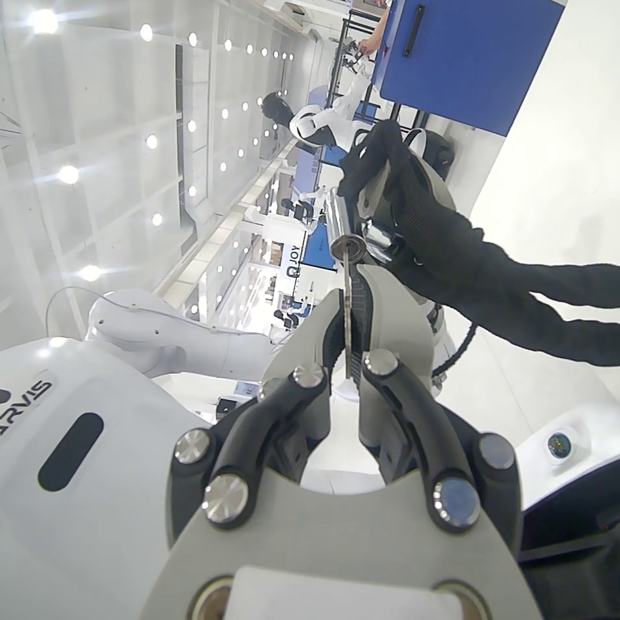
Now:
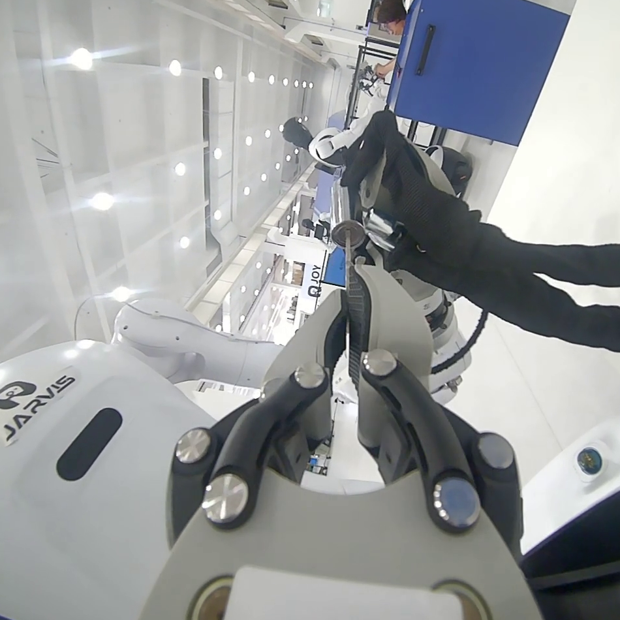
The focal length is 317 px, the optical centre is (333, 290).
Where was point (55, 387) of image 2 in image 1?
[31, 394]
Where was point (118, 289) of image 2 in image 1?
[87, 268]
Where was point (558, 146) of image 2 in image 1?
[546, 142]
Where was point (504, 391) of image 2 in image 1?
[478, 375]
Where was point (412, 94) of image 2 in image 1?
[399, 76]
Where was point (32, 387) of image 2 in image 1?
[7, 394]
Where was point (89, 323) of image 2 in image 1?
[59, 307]
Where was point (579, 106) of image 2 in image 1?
[569, 103]
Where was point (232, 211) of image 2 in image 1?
[207, 187]
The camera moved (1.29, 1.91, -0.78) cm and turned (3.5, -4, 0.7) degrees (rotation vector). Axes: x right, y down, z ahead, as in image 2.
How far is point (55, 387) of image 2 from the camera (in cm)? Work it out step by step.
Same point in image 1: (31, 394)
Lens distortion: too large to triangulate
Depth by eye ~ 27.0 cm
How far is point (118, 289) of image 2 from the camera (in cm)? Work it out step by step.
Same point in image 1: (87, 268)
Lens distortion: too large to triangulate
Depth by eye ~ 388.4 cm
